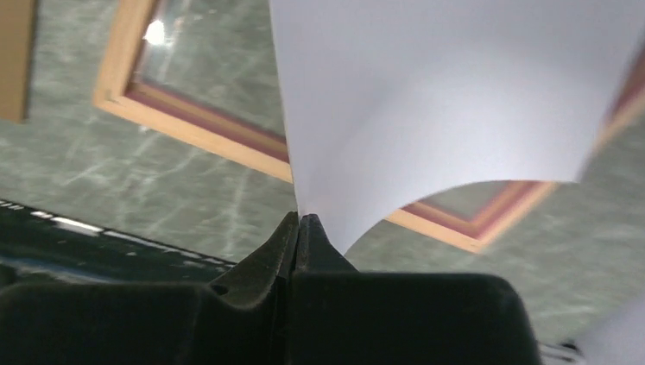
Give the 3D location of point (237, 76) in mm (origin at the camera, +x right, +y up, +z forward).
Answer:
(-56, 69, 241)

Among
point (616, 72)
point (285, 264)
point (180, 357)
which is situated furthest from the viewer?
point (616, 72)

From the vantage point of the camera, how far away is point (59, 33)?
0.694 feet

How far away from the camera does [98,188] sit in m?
0.28

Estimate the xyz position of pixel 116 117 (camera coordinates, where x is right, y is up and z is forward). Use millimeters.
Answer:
(-139, 44, 248)

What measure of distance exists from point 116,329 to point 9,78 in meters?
0.27

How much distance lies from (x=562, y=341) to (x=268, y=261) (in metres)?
0.61

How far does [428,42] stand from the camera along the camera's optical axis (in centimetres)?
21.3

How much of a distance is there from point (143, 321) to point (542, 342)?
63.8 centimetres

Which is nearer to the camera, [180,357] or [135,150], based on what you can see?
[180,357]

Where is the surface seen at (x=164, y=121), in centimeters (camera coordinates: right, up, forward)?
(-10.0, 3.9, 23.3)

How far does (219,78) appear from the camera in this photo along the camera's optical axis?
241 millimetres

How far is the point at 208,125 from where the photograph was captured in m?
0.25

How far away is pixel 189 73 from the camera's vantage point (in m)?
0.24

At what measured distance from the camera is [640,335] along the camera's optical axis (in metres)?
0.51

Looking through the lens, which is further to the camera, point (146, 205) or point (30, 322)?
point (146, 205)

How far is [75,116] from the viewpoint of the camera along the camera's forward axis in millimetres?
244

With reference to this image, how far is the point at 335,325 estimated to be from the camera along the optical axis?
0.03 m

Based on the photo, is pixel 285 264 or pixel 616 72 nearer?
pixel 285 264

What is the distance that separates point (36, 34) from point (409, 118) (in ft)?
0.74

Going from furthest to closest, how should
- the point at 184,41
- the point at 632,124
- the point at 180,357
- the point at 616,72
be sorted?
1. the point at 632,124
2. the point at 616,72
3. the point at 184,41
4. the point at 180,357

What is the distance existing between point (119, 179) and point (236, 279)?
242 millimetres

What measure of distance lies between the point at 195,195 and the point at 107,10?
0.467 feet
